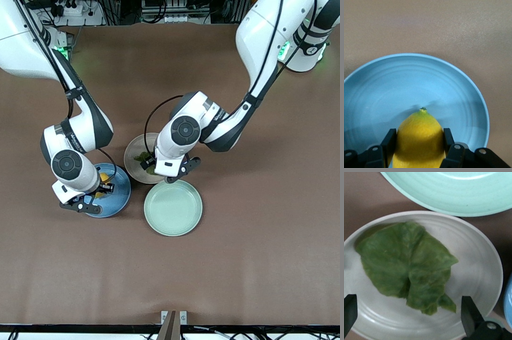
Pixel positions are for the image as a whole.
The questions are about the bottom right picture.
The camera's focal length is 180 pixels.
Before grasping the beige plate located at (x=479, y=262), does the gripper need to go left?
no
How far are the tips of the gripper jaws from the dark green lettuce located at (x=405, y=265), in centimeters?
4.0 centimeters
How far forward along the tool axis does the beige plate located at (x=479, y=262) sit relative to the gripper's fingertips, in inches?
1.8 inches
